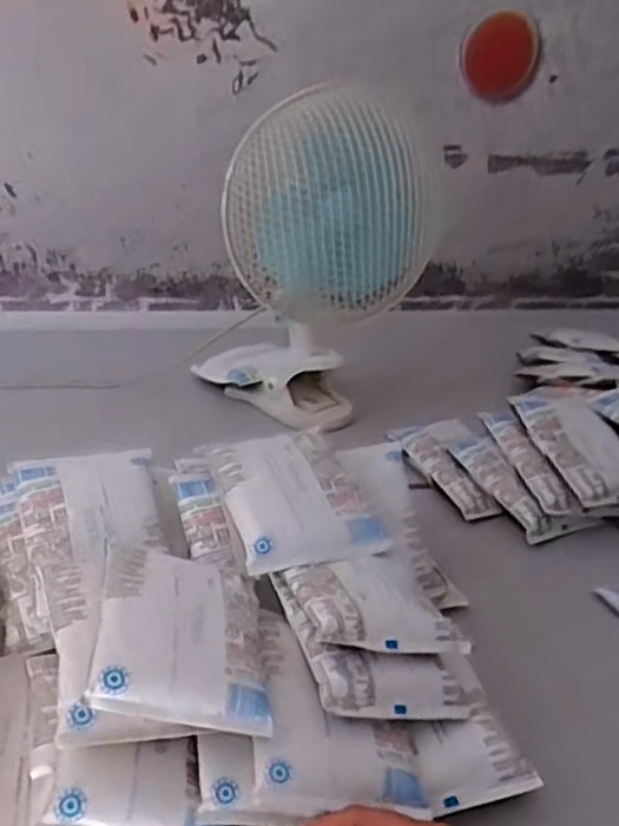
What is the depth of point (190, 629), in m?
0.442
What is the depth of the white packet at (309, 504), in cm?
55.1
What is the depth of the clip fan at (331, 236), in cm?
81.3
